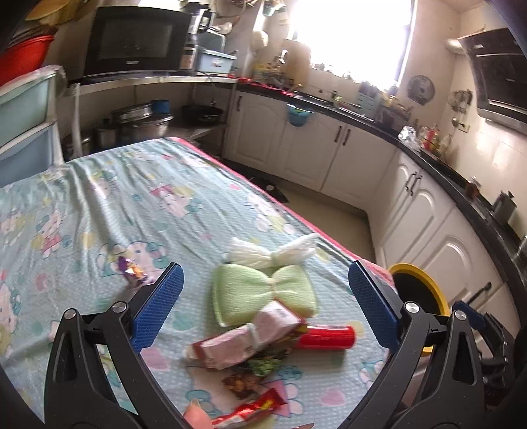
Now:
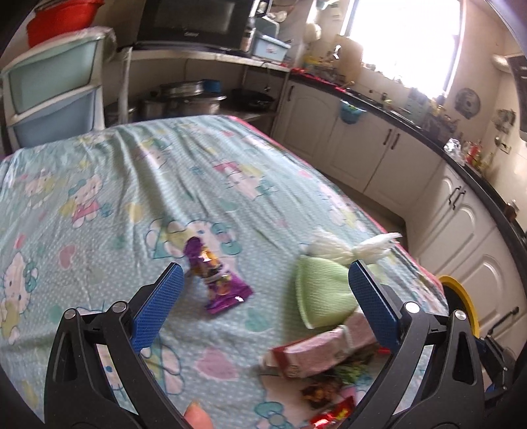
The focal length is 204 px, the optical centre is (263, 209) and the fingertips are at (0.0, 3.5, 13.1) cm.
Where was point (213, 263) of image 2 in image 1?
[138, 276]
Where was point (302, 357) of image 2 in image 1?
[215, 350]
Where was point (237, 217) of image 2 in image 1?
[167, 236]
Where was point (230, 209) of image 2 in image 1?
[161, 229]
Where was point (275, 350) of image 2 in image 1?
[194, 344]
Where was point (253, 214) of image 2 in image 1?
[180, 232]
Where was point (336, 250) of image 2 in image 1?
[253, 256]
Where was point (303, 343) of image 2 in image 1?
[215, 339]
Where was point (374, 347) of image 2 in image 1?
[288, 343]
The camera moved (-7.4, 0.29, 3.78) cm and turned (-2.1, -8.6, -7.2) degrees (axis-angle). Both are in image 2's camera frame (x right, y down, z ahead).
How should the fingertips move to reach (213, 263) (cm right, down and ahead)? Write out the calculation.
Same point in image 1: (138, 276)
Lens distortion: too large to triangulate
Depth ≈ 17.2 cm
Right of the camera ≈ -4.4 cm
Down from the camera ≈ 4.8 cm
From the fingertips = (right, down, depth) - fingertips = (-4.4, 4.8, 17.2) - (0.0, 3.5, 13.1) = (-4.4, 1.3, 4.1) cm
Would closing now pinch that exact spot? no
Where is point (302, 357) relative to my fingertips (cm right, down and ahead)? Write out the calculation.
Same point in image 1: (215, 350)
Lens distortion: too large to triangulate
Depth ≈ 13.9 cm
Right of the camera ≈ 3.4 cm
Down from the camera ≈ 12.7 cm
From the fingertips = (right, down, depth) - fingertips = (3.4, 12.7, 13.9) - (0.0, 3.5, 13.1) = (3.4, 9.2, 0.8) cm
Would closing now pinch that exact spot? no
